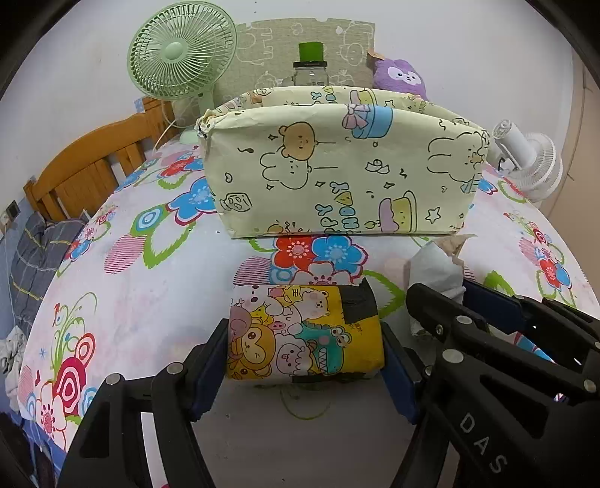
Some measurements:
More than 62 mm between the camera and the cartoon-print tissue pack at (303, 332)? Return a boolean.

true

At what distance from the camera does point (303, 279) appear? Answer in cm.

It's 15 cm away.

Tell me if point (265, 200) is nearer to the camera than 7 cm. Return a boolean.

false

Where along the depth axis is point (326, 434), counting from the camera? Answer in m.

About 0.09 m.

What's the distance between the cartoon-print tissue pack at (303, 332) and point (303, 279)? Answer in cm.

About 5 cm, straight-line.

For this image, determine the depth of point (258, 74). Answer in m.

It's about 0.43 m away.

